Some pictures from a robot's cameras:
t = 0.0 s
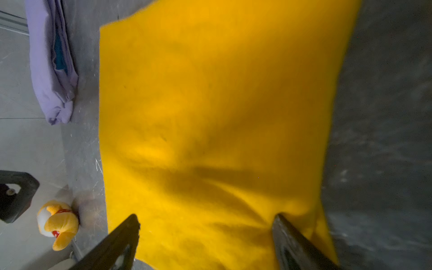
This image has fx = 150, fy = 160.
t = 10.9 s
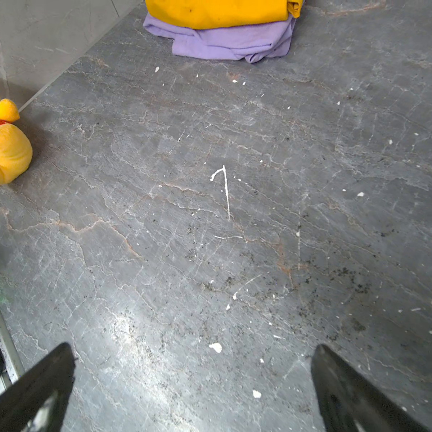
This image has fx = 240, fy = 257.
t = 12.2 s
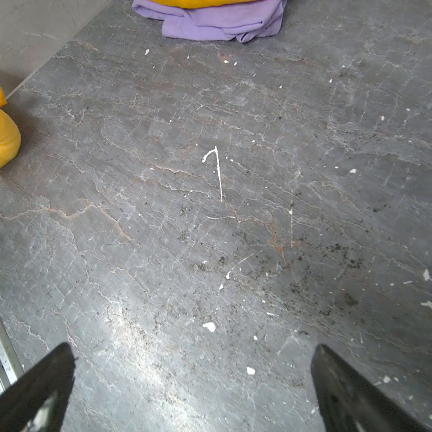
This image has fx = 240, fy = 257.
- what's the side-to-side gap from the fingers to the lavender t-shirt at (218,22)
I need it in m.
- Right by 0.024 m
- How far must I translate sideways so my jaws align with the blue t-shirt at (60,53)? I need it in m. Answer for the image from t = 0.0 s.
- Left by 0.323 m
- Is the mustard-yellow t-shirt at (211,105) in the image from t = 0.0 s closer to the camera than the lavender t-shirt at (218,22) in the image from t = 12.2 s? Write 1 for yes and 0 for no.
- 1
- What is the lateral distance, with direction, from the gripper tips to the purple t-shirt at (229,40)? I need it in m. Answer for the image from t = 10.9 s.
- Right by 0.041 m
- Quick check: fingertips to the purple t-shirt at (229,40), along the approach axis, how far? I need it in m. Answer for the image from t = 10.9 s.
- 0.336 m
